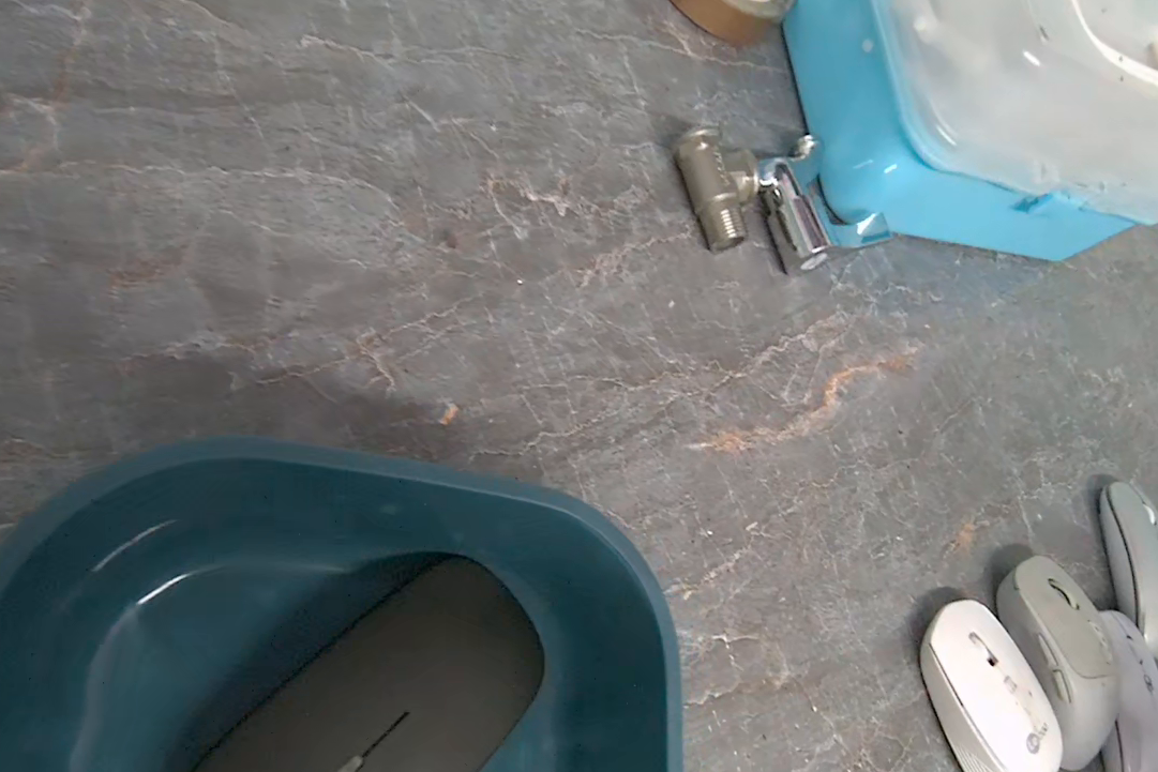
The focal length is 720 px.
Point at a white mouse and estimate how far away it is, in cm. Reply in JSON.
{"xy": [991, 706], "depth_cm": 34.4}
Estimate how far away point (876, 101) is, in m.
0.38
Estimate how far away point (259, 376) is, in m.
0.24
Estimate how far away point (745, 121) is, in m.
0.40
